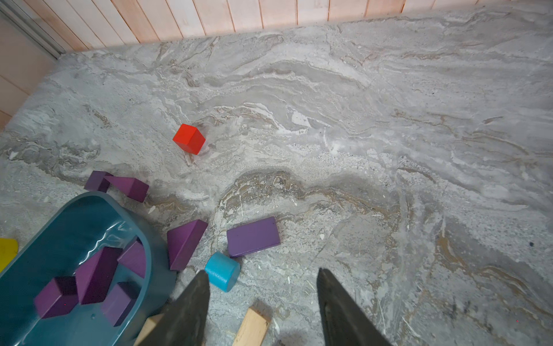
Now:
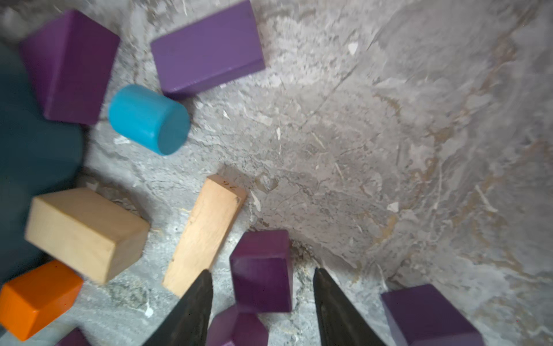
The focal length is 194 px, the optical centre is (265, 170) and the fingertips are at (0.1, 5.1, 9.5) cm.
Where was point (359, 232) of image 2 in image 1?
out of view
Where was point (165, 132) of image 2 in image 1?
[231, 279]
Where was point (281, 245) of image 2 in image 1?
out of view
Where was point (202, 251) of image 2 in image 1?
out of view
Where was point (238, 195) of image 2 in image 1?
[266, 320]
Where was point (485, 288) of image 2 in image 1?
out of view
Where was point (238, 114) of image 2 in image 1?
[266, 267]
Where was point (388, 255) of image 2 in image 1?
out of view
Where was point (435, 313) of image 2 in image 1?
out of view
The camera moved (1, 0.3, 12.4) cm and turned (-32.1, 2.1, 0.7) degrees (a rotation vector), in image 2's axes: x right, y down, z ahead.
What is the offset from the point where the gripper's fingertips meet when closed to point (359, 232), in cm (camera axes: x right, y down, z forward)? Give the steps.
Same point in image 1: out of view, so can't triangulate
Estimated depth: about 11.5 cm
Right of the camera: about 5.6 cm
Down from the camera: about 3.4 cm
From the fingertips = (right, down, depth) - fingertips = (5.6, 3.4, 11.5) - (0.1, 5.1, 9.5) = (5.5, -1.7, 2.0) cm
Would the fingertips close on that exact spot? no
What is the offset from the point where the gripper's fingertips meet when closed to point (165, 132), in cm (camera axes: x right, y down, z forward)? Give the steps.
Same point in image 1: (231, 279)
Lens distortion: small
Without the rotation = (231, 279) rotated by (32.1, -2.1, -0.7) degrees = (229, 161)
Shift in x = 229 - 165 = 64 px
Pixels from centre = 229 - 265 = -36 px
Depth = (focal length * move right - pixels from centre * move ahead) / shift = (194 * 1 - (-36) * 12.4) / 64 = (194 - (-446.4)) / 64 = 640.4 / 64 = 10.0 cm
Right of the camera: about -5.1 cm
Down from the camera: about -1.8 cm
From the fingertips = (right, down, depth) - fingertips = (-5.1, -1.8, 10.0) - (0.1, 5.1, 9.5) = (-5.2, -6.9, 0.5) cm
Would the fingertips close on that exact spot? no
